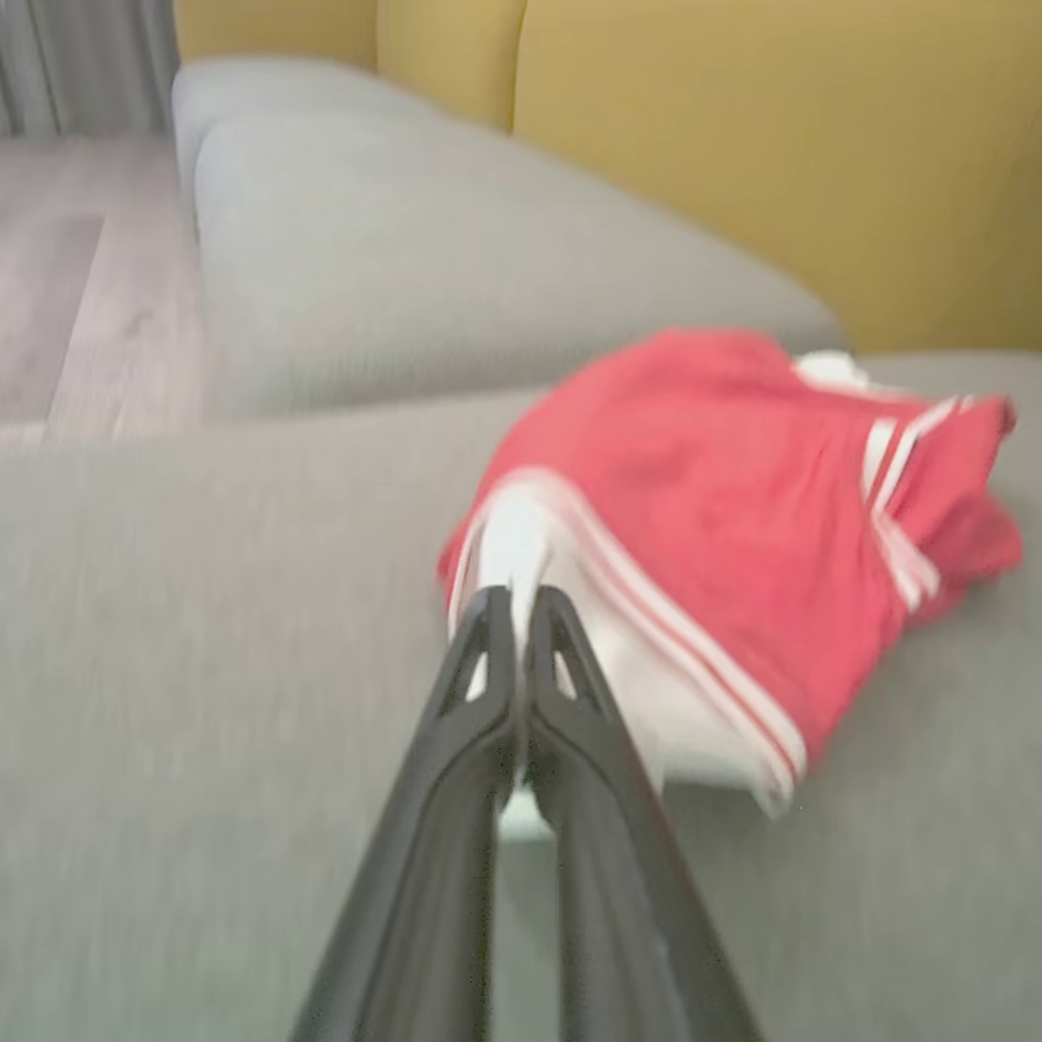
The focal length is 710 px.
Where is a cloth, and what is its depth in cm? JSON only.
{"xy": [751, 508], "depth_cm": 21.6}
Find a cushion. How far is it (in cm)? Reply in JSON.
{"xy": [5, 696], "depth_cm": 18.5}
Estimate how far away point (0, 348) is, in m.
1.218
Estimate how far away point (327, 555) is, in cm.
24.2
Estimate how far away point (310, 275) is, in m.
0.574
